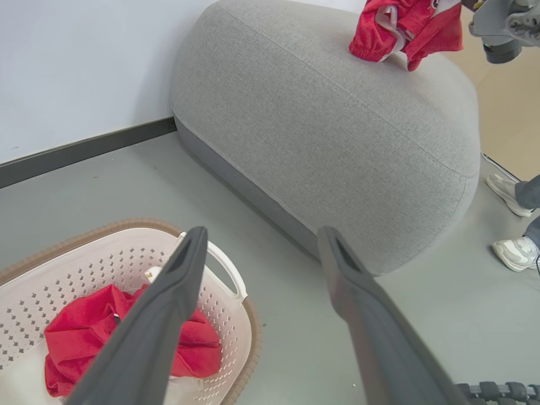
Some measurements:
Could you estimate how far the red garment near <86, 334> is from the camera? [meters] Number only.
0.33
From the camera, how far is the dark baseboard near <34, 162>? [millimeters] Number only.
467
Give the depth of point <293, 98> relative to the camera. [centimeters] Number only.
42
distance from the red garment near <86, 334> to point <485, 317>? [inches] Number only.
35
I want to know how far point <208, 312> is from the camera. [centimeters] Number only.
37
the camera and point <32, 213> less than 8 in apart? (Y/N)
N
